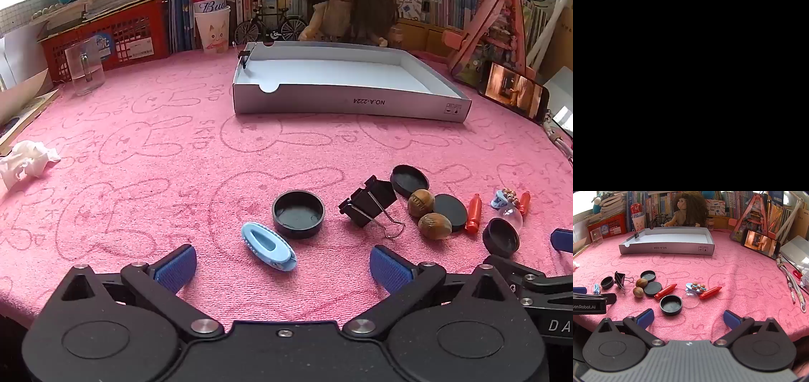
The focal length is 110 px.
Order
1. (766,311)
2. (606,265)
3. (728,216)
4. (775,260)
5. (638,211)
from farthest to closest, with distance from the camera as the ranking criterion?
1. (728,216)
2. (638,211)
3. (775,260)
4. (606,265)
5. (766,311)

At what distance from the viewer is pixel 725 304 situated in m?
0.174

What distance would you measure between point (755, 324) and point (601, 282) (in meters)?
0.280

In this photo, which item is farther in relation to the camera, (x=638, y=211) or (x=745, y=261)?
(x=638, y=211)

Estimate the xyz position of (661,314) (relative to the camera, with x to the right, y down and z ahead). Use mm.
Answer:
(-42, 45, 158)

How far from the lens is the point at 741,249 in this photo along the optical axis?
1.234ft

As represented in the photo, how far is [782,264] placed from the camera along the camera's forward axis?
0.920 ft

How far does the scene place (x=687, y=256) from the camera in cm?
29.6

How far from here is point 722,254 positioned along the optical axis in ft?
1.047

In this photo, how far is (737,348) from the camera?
4.8 cm

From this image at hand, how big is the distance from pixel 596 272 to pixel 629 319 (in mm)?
283

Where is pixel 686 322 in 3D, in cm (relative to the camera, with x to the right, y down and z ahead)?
(-0.5, 5.4, 14.9)

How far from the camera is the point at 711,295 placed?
18.4cm

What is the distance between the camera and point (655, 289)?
18.8 cm

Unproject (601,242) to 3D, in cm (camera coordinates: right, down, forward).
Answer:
(-53.0, -25.1, 46.8)

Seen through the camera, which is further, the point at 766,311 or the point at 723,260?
the point at 723,260

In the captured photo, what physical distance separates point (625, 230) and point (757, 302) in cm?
77.0

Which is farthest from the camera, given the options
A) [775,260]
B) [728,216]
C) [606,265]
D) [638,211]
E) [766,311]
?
[728,216]

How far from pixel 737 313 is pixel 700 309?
61mm

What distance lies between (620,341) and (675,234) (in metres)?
0.478

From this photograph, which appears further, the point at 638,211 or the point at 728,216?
the point at 728,216

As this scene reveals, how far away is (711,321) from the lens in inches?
5.97

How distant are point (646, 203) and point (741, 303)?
2.352 feet
